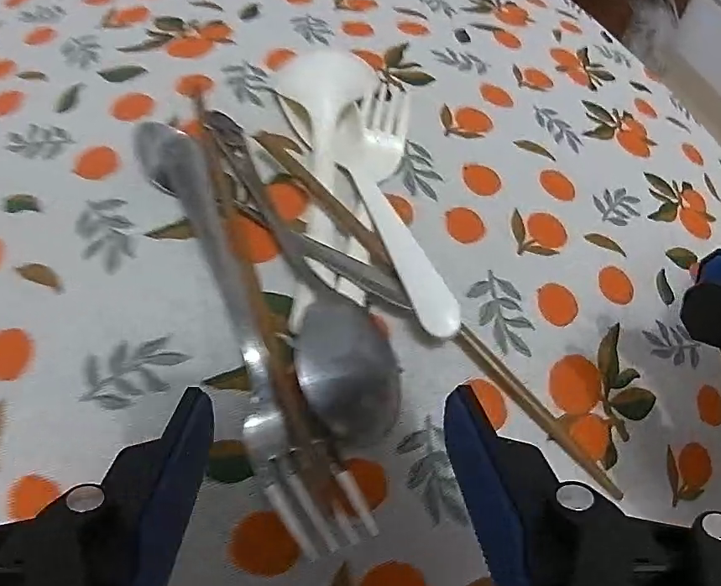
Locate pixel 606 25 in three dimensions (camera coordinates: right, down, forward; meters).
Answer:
(0.596, -0.623, 1.008)

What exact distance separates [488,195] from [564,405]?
10.4cm

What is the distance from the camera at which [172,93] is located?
23.5 cm

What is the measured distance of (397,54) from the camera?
0.939ft

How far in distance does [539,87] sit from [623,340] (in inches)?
6.93

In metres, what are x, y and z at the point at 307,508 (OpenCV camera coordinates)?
(-0.016, 0.068, 0.153)

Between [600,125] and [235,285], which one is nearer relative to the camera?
[235,285]

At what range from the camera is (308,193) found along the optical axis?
0.22 metres

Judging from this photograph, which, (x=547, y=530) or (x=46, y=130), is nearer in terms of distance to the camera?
(x=547, y=530)

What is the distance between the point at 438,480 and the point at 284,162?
0.478 ft

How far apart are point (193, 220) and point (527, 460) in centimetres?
15.6

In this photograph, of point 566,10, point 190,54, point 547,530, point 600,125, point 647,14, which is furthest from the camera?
point 647,14

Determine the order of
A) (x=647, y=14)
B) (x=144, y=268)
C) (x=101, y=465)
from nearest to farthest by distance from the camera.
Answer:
(x=101, y=465)
(x=144, y=268)
(x=647, y=14)

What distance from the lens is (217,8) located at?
0.28m

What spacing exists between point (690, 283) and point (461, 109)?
0.16 metres

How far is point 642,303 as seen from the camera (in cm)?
22.2

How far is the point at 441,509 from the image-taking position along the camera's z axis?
0.16 m

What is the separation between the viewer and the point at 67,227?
0.610 feet

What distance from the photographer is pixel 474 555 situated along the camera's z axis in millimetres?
153

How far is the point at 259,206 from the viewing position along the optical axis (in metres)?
0.20

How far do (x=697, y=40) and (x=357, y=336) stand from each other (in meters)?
1.81

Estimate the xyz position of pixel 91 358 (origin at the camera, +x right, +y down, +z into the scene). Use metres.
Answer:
(-0.093, 0.024, 0.162)

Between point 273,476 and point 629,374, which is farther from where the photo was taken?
point 629,374
